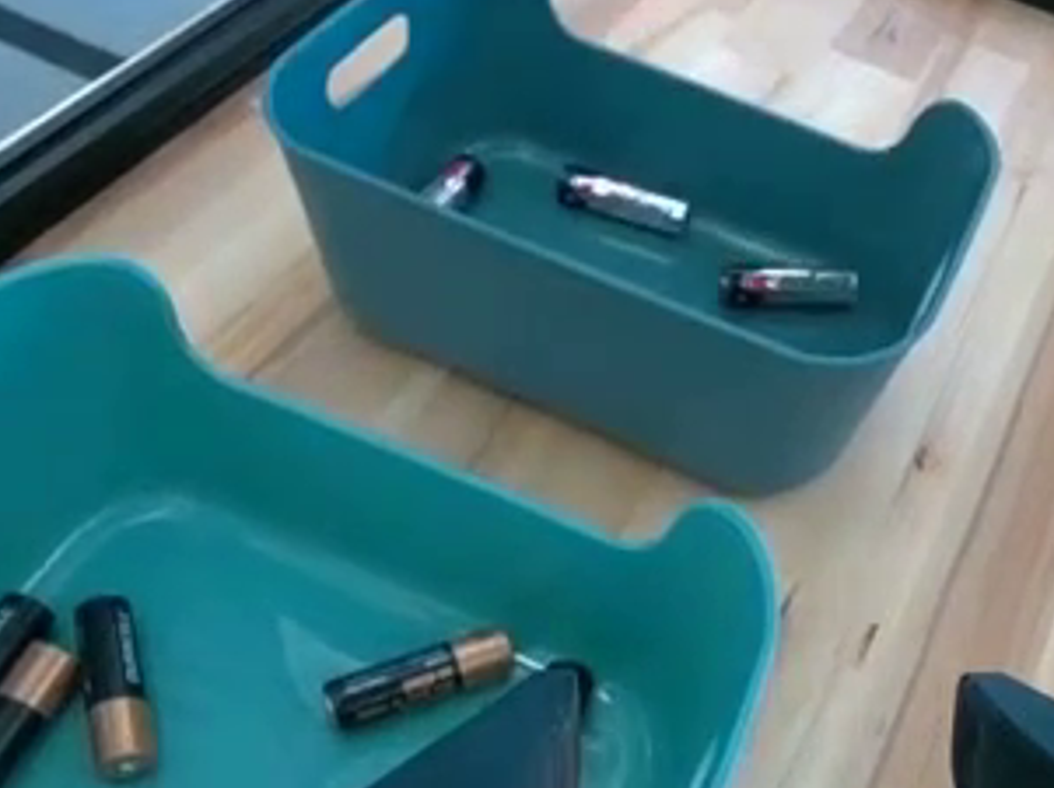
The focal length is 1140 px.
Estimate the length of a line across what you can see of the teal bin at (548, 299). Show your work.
Actual size ≈ 22.2 cm
Edge pixels: (274, 70), (921, 328)
Apparent size = √((921 - 274)² + (328 - 70)²) = 697 px
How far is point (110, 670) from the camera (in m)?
0.283
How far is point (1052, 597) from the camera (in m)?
0.361
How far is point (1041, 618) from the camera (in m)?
0.356
